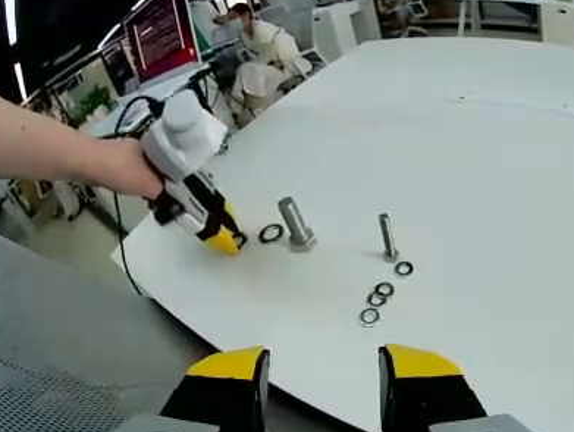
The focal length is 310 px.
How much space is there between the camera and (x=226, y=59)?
2.88 meters

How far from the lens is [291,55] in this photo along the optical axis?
259.5 cm

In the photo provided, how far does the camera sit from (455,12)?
3843mm

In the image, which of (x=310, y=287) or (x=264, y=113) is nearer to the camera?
(x=310, y=287)

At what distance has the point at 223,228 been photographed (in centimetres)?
37.3

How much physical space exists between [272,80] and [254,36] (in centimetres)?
47.9

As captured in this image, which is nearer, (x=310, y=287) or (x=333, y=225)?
(x=310, y=287)

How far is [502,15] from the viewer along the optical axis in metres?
3.33

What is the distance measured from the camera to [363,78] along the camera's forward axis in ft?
2.49

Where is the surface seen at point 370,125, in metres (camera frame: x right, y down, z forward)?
(0.154, -0.168, 0.544)

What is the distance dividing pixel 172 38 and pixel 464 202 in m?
0.75

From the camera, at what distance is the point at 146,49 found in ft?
2.45

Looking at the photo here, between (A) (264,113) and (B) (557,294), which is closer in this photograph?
(B) (557,294)

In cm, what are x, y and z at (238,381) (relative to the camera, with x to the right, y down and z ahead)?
(-1.6, 5.1, 8.6)

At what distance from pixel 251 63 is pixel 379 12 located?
2281 millimetres

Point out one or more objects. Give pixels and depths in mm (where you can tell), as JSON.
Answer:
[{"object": "mesh chair", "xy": [41, 393]}, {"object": "silver washer", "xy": [269, 234], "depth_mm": 414}, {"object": "big threaded stud", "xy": [297, 222], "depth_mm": 349}, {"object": "thinner bolt", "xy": [388, 237], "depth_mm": 293}]

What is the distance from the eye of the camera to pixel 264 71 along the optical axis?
8.773 feet

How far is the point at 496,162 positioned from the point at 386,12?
15.091 ft
